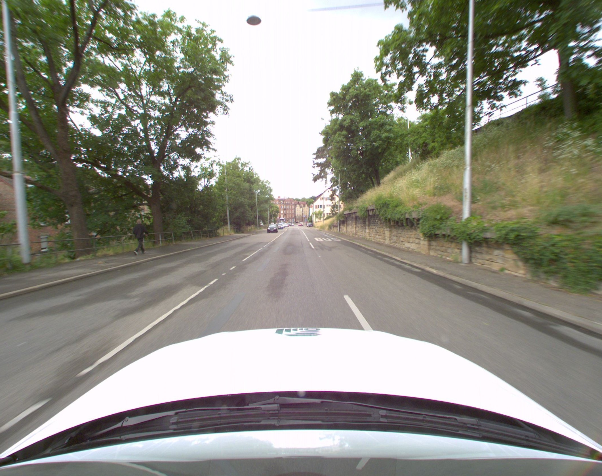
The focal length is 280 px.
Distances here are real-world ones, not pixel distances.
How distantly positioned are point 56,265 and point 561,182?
15.9 meters

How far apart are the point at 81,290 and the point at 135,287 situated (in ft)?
4.14

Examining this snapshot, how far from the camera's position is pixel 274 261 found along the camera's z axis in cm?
1088

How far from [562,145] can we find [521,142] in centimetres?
460

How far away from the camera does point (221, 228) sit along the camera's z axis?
34776mm

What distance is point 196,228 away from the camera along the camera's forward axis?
26.9 meters

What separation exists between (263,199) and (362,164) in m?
49.2

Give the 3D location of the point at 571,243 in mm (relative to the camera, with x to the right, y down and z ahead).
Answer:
(5566, 93, 5825)

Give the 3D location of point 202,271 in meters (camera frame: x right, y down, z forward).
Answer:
(-3.22, 1.05, 9.00)

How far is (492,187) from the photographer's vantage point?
9552mm

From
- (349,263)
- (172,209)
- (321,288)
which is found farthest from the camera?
(172,209)

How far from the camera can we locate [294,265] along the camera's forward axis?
993 centimetres

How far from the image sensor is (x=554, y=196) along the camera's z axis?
7046mm

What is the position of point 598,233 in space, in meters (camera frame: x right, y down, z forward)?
(5.61, -0.09, 5.35)

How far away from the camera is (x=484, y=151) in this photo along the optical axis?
15.0 meters

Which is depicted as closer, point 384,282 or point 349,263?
point 384,282

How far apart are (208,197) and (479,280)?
2621 cm

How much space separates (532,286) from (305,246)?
12849 mm

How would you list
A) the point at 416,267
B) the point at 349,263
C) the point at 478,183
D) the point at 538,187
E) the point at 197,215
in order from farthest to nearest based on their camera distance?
the point at 197,215 → the point at 478,183 → the point at 349,263 → the point at 416,267 → the point at 538,187

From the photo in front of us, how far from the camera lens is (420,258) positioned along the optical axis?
11.0 metres

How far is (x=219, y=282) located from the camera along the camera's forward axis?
23.5 feet

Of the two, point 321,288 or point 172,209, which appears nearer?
point 321,288

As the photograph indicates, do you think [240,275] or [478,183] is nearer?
[240,275]
